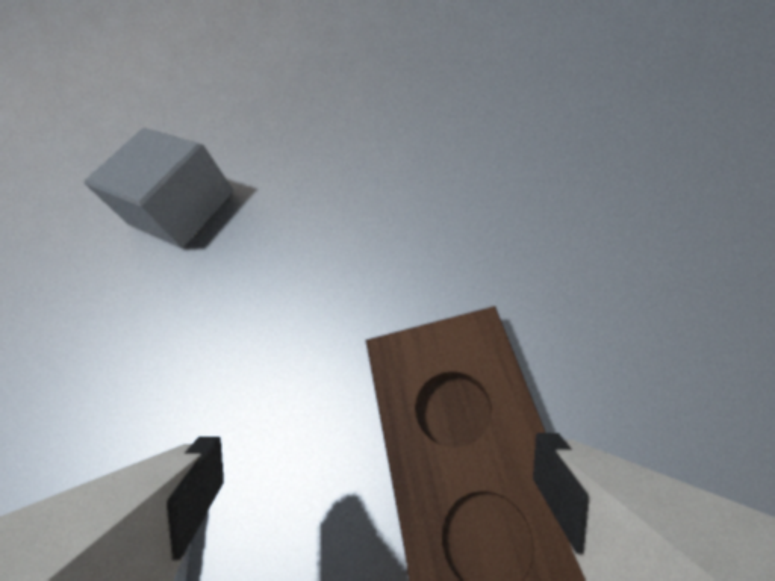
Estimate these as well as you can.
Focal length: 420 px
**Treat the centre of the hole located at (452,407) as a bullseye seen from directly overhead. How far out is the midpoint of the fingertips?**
2.4 cm.

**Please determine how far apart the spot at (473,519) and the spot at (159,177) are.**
16.9 cm.

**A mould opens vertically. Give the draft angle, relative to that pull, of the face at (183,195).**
0°.

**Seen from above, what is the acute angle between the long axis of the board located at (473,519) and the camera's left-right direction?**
79°.

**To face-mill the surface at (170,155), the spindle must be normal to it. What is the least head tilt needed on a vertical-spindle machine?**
0°.

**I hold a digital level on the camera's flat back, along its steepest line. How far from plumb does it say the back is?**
57°.

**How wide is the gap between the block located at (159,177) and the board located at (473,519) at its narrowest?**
10.5 cm.

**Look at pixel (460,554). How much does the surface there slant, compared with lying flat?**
0°.

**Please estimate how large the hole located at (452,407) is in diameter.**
2.2 cm.

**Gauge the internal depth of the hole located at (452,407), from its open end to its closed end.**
0.6 cm.

